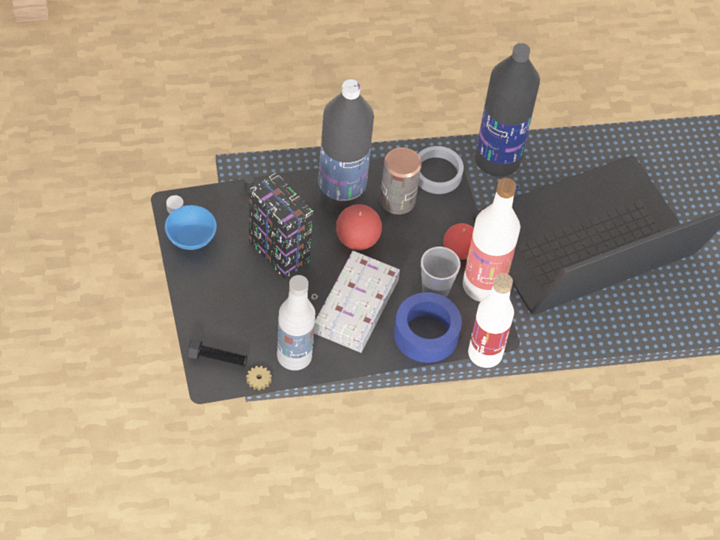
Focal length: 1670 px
For this image, is the bolt @ column 214, row 353 less than 2 m away from the camera? Yes or no?
no
Check whether the distance from the camera to the spot at pixel column 178, row 368 is below 2 m. Yes or no?
no
i need the depth for the box @ column 356, row 301
(in metres) Round it.
2.9 m
Depth estimate for the bottle @ column 296, row 326, please. (in metres) Round it.
2.7 m
Say the depth of the spot at pixel column 490, row 171. (in metres) Round it.
3.1 m
